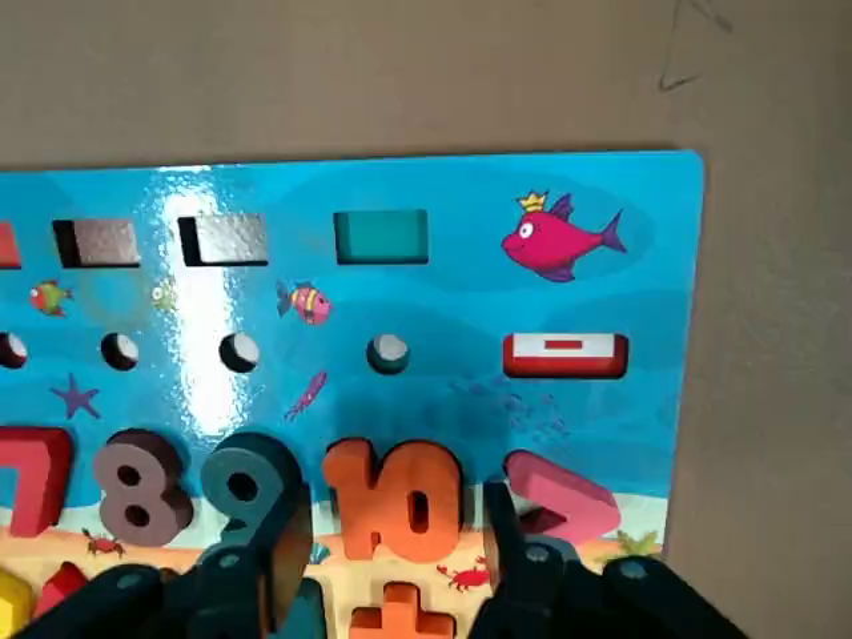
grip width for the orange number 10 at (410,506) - 4 centimetres
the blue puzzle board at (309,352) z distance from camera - 15 centimetres
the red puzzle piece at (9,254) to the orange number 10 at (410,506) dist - 14 centimetres
